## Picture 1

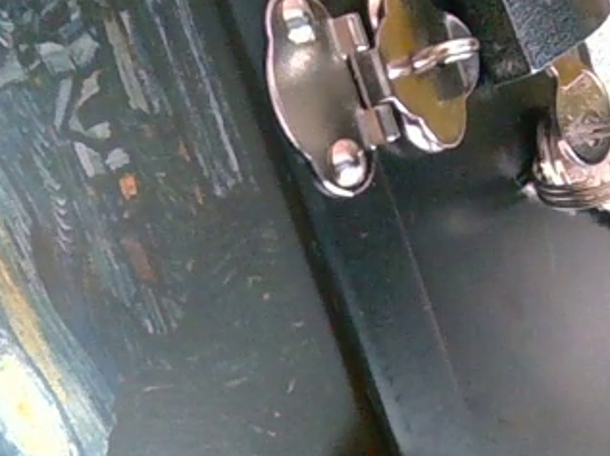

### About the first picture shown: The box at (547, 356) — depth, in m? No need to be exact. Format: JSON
{"result_m": 0.12}

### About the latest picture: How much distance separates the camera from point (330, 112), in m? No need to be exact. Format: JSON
{"result_m": 0.09}

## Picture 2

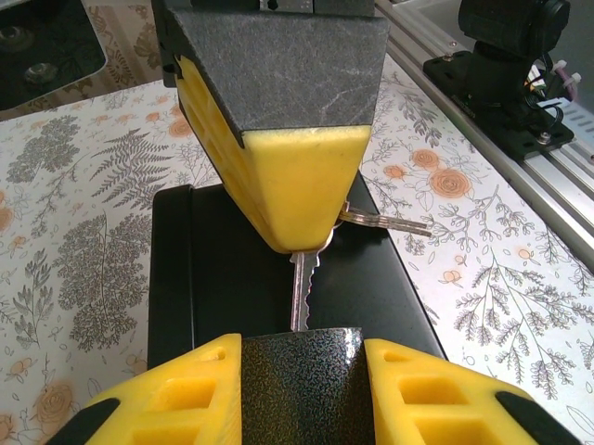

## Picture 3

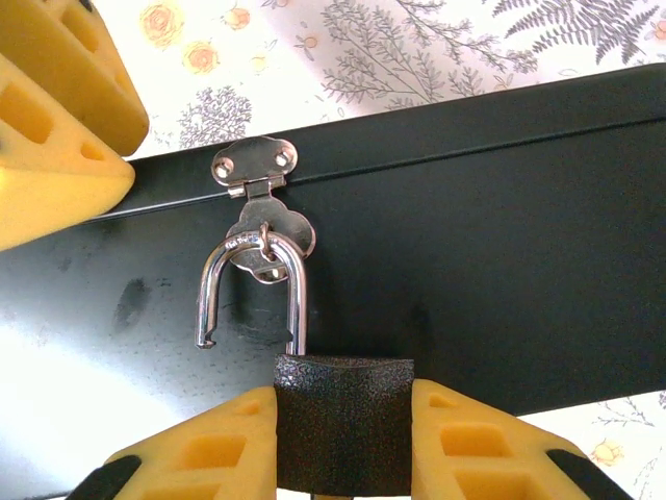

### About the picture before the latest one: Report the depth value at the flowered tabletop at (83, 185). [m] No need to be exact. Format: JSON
{"result_m": 0.42}

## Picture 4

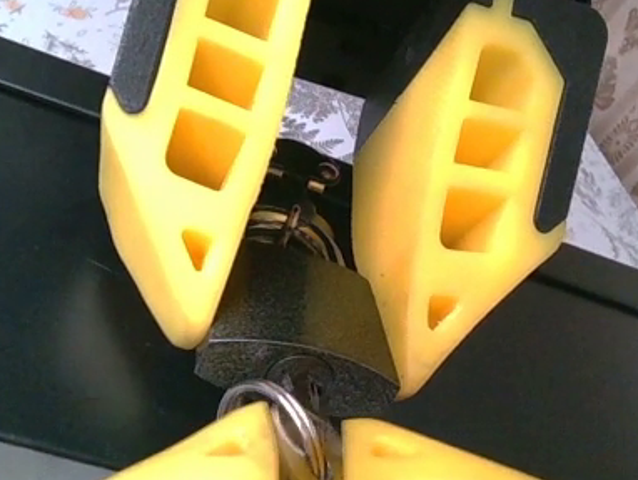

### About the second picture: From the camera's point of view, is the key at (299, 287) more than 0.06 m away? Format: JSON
{"result": true}

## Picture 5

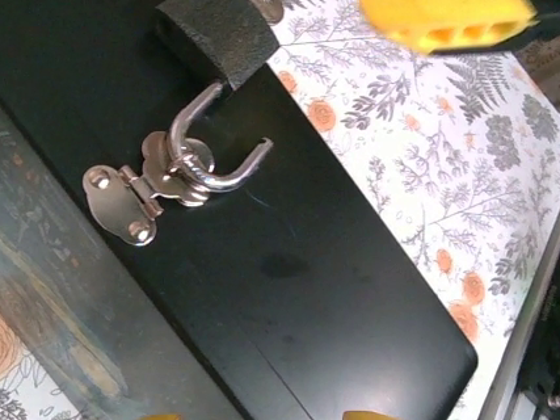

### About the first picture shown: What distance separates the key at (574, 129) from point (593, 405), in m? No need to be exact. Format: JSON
{"result_m": 0.05}

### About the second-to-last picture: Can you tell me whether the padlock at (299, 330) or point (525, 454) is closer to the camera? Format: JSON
{"result": "padlock at (299, 330)"}

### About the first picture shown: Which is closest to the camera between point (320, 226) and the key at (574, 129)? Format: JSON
{"result": "point (320, 226)"}

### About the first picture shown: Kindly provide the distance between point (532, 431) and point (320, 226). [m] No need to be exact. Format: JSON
{"result_m": 0.05}

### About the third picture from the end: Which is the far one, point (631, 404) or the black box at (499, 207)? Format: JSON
{"result": "point (631, 404)"}

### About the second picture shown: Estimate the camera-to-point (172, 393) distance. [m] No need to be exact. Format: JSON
{"result_m": 0.07}

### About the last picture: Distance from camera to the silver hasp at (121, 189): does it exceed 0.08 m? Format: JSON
{"result": true}

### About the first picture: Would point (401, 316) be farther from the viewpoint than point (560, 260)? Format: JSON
{"result": false}

